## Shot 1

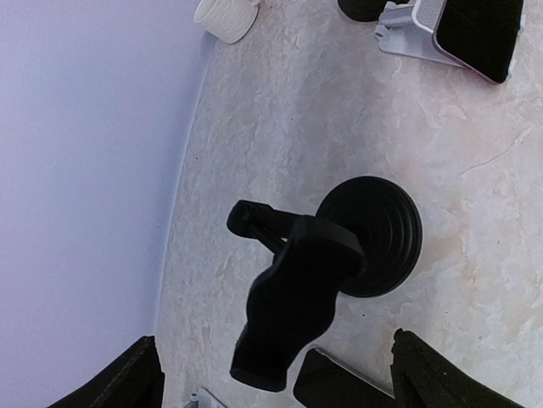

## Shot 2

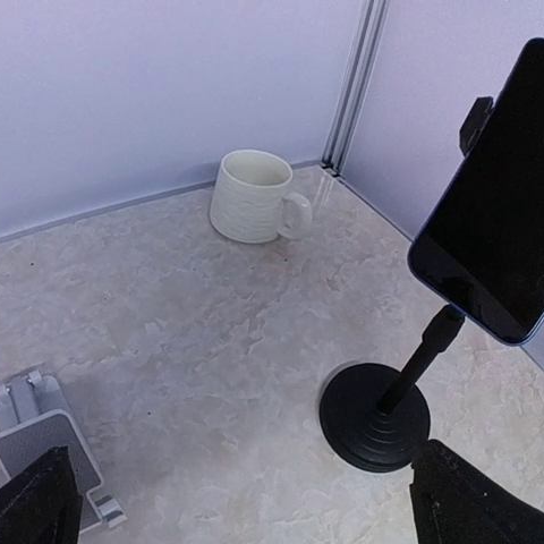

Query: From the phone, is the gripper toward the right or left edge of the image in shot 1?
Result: Left.
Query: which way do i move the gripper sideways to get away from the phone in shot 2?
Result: Left.
